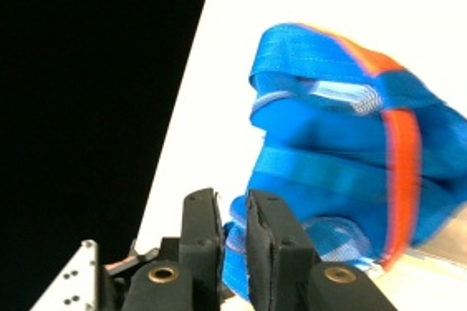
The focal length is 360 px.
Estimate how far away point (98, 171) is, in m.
1.244
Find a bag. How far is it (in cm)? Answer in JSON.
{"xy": [360, 153], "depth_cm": 17.8}
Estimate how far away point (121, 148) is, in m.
1.263
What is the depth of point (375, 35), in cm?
35.5
